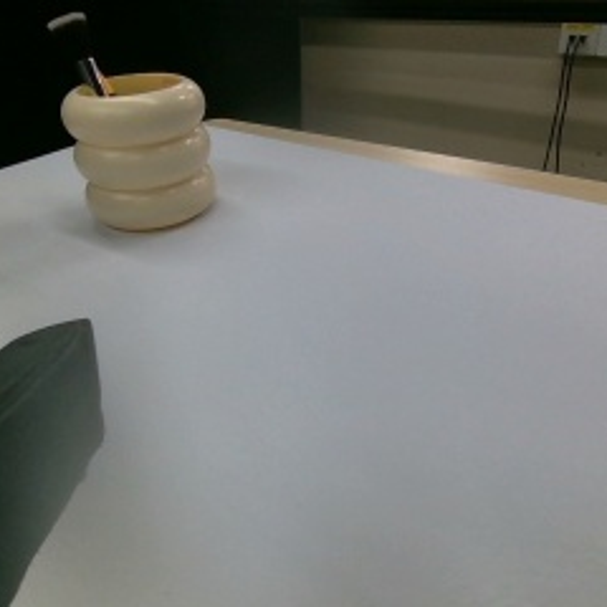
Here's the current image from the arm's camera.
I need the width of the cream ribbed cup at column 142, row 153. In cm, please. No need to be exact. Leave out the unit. 10
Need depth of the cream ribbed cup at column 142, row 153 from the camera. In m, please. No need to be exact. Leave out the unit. 0.38
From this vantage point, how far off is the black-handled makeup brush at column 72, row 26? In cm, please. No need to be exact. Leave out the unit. 38
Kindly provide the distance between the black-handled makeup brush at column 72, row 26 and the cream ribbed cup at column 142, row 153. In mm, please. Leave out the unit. 99
